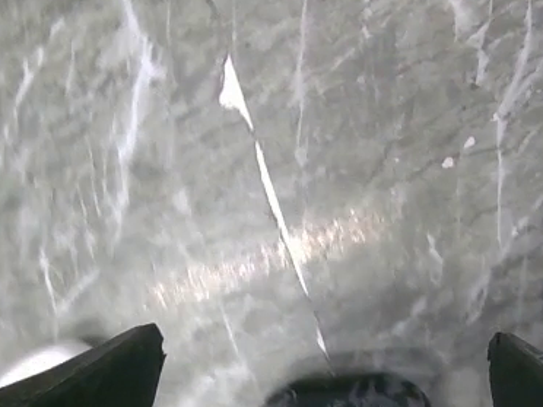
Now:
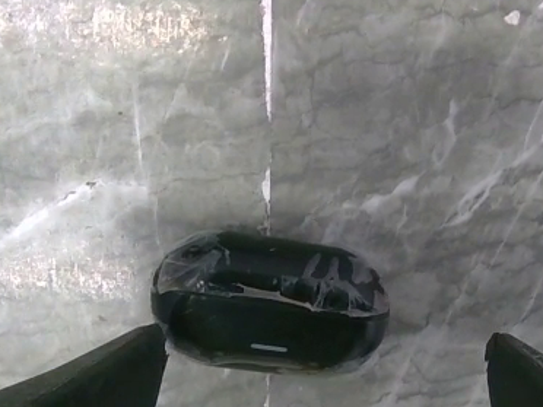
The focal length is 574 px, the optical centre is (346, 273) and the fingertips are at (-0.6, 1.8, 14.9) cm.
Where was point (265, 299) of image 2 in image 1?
out of view
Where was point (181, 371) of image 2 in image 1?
out of view
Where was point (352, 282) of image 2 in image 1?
[387, 394]
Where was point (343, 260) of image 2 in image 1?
[379, 379]
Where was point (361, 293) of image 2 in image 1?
[396, 402]
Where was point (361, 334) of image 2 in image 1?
out of view
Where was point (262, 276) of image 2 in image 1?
[320, 406]
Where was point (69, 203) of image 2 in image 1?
[203, 392]
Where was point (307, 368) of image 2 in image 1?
out of view
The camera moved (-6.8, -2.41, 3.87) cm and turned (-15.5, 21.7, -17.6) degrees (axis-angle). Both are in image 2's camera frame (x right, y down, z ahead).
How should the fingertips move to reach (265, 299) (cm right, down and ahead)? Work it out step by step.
In image 1: out of view, so can't triangulate
Depth by eye ≈ 15.2 cm
Right of the camera = (x − centre x) × depth / focal length = (265 − 346) × 15.2 / 574 = -2.1 cm
Down from the camera = (y − centre y) × depth / focal length = (299 − 273) × 15.2 / 574 = 0.7 cm
Offset = (right, down, depth) − fingertips = (-2.1, 0.7, 15.2) − (-0.6, 1.8, 14.9) = (-1.5, -1.1, 0.3) cm
Between the fingers? maybe
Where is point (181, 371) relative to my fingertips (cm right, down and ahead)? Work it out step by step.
In image 1: out of view, so can't triangulate
Depth by eye ≈ 18.2 cm
Right of the camera = (x − centre x) × depth / focal length = (181 − 346) × 18.2 / 574 = -5.2 cm
Down from the camera = (y − centre y) × depth / focal length = (371 − 273) × 18.2 / 574 = 3.1 cm
Offset = (right, down, depth) − fingertips = (-5.2, 3.1, 18.2) − (-0.6, 1.8, 14.9) = (-4.6, 1.3, 3.3) cm
Between the fingers? no
